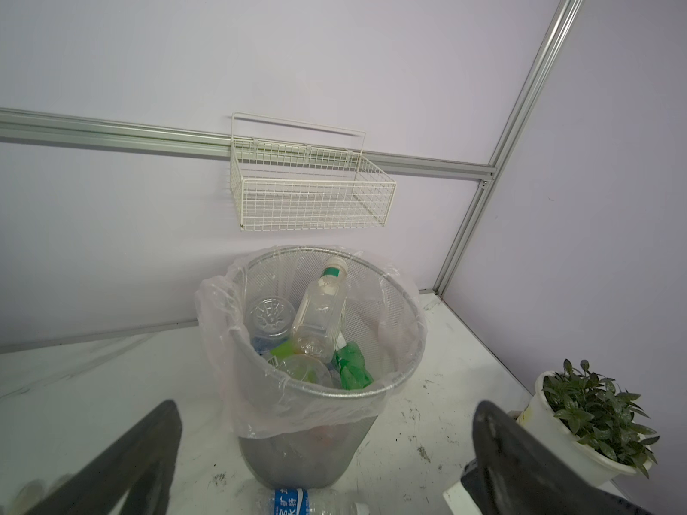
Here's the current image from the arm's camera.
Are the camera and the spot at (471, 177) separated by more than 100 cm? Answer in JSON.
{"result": false}
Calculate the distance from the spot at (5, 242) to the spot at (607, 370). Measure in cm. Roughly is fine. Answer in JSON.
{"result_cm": 117}
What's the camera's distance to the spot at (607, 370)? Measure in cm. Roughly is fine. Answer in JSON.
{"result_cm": 65}
